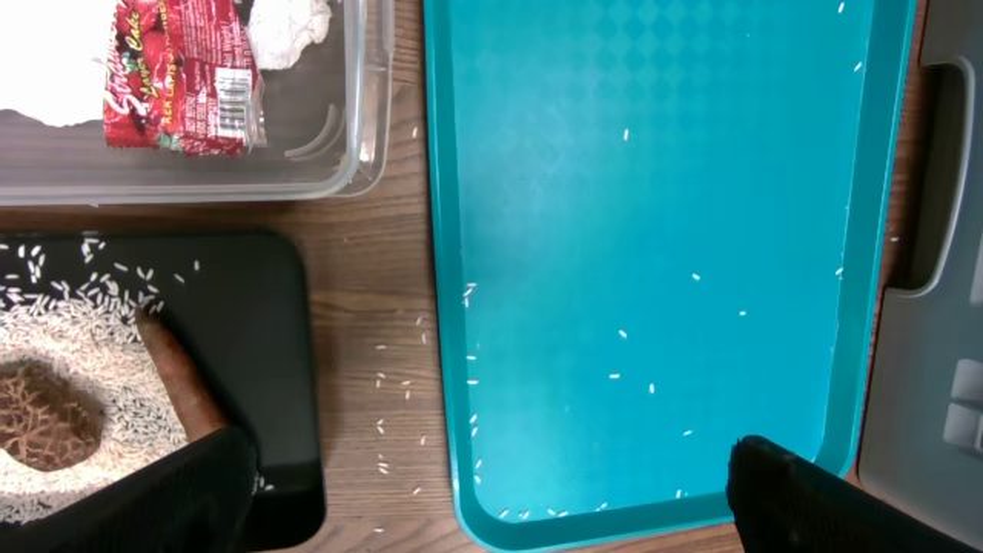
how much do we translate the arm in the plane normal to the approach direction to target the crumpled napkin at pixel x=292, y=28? 10.1 cm to the left; 7.5 cm up
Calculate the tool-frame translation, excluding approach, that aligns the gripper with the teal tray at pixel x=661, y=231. 11.0 cm to the right; 4.4 cm down
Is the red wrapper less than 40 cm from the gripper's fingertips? yes
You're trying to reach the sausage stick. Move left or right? left
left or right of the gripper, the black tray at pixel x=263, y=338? left
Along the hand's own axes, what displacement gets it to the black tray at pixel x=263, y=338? 13.8 cm to the left; 9.2 cm down; 18.2 cm forward
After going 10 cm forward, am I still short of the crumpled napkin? yes
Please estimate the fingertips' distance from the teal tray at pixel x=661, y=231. ~26.4 cm
